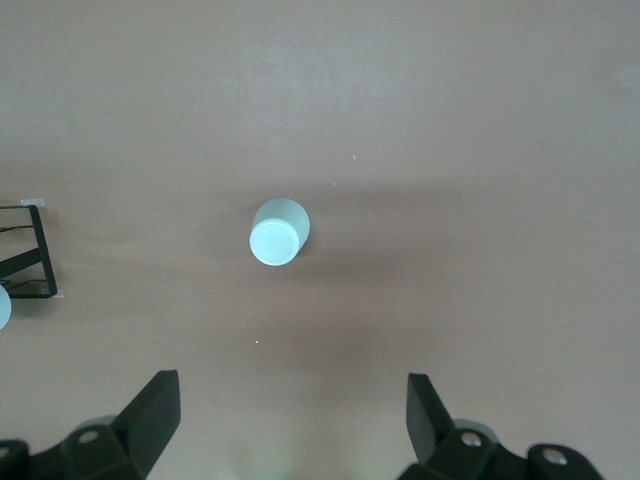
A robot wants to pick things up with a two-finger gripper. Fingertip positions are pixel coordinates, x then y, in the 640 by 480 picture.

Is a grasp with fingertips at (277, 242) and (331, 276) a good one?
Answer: No

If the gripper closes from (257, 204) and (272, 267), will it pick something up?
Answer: Yes

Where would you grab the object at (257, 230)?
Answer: [[248, 217], [308, 244]]

